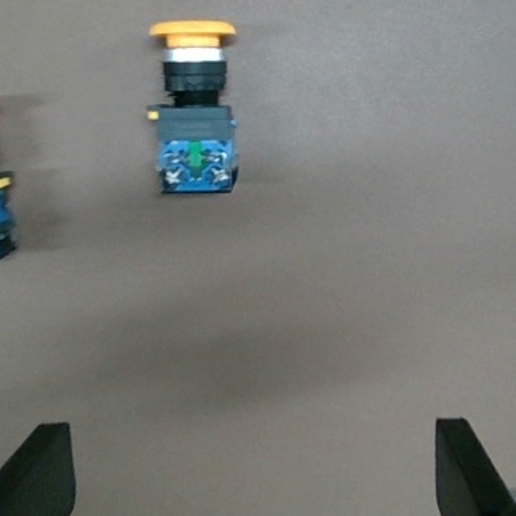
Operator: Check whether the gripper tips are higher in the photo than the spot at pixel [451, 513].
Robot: yes
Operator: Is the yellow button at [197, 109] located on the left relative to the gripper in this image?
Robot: yes
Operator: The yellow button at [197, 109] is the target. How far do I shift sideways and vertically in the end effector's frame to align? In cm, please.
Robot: left by 3.3, up by 9.0
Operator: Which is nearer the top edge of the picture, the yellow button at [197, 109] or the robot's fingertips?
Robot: the yellow button at [197, 109]
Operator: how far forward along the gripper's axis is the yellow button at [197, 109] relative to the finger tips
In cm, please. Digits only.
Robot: 13.5
